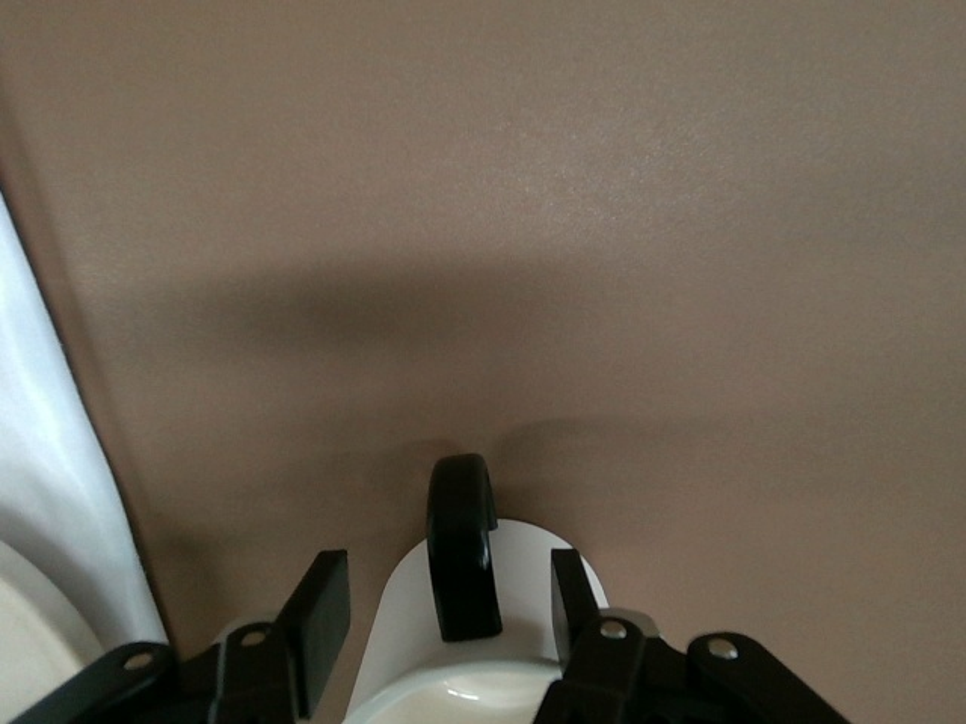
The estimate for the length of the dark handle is 0.053 metres.
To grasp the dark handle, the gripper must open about 0.016 metres.
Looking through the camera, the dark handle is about 0.150 metres away.
